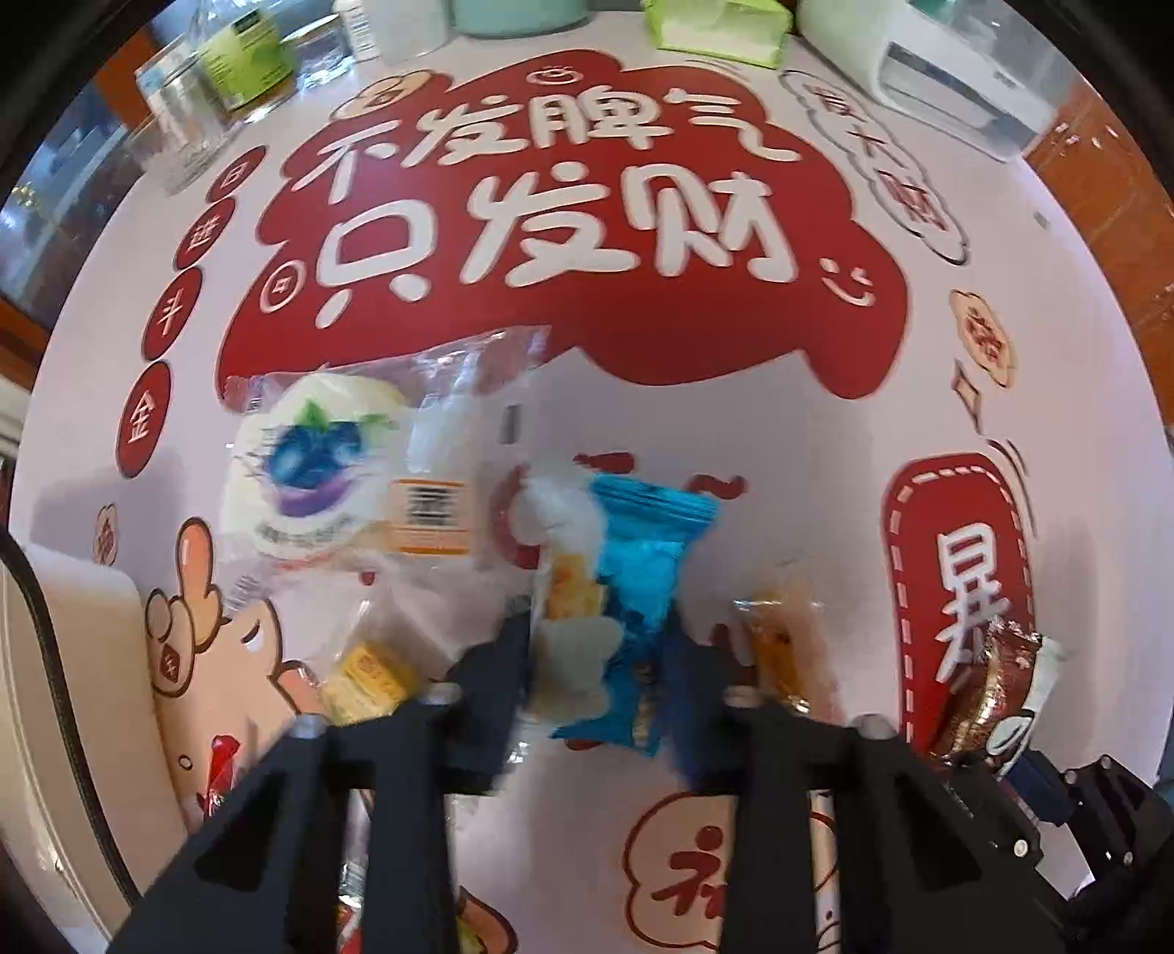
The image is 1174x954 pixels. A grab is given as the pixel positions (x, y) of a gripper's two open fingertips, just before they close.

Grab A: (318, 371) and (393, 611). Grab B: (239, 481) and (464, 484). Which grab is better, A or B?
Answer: A

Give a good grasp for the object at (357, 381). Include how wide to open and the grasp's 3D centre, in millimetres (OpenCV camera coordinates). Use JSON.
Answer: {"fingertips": [[366, 363], [371, 626]], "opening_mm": 84, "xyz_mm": [-66, -4, 124]}

